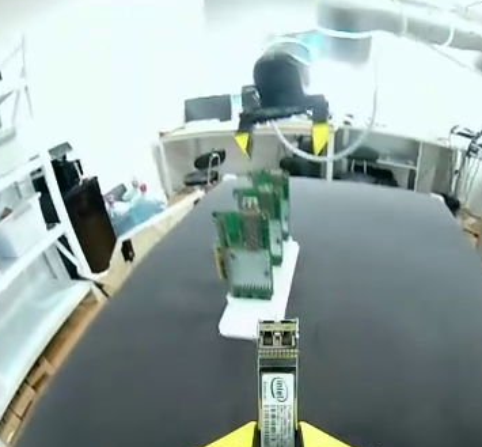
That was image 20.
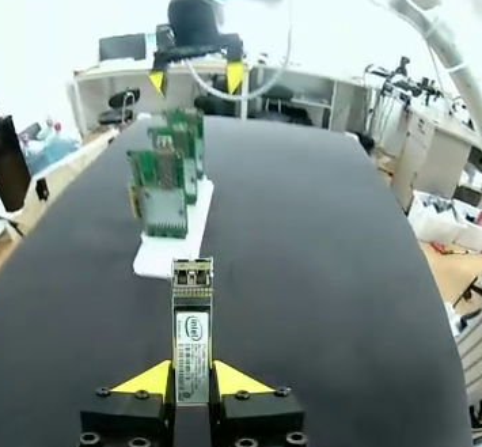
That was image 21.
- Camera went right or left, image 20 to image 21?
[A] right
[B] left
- A
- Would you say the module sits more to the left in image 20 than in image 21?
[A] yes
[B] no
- B
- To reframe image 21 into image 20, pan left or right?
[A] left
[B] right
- A
